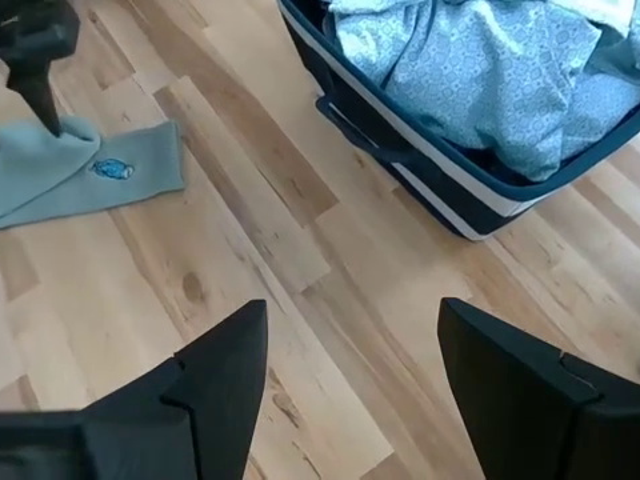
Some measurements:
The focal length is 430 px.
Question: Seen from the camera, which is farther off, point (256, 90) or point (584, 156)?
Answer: point (256, 90)

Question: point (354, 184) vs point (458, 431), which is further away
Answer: point (354, 184)

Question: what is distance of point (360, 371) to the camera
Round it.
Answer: 35 centimeters

